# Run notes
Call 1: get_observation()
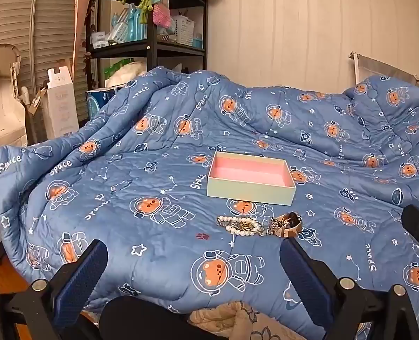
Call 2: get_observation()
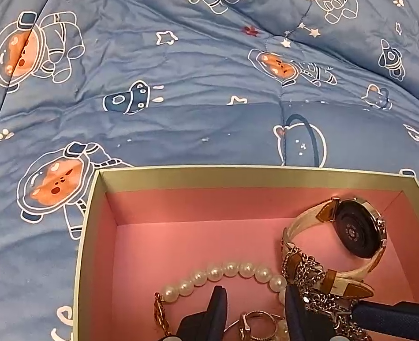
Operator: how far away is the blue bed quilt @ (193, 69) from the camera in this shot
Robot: About 27.5 cm
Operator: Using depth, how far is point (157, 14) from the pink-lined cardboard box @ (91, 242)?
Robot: About 27.4 cm
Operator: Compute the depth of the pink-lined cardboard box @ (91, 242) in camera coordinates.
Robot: About 10.8 cm
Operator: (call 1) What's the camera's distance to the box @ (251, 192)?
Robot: About 46.0 cm
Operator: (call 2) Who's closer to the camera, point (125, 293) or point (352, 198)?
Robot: Point (125, 293)
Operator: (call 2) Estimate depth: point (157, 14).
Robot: About 27.8 cm
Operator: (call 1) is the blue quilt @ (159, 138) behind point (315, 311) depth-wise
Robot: Yes
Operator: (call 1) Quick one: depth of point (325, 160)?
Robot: About 70.2 cm
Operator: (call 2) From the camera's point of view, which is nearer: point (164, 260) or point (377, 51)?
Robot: Point (164, 260)
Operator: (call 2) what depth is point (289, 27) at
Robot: About 31.7 cm
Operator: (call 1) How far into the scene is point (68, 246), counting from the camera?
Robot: About 32.1 cm
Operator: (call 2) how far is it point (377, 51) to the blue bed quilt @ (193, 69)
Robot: About 25.7 cm
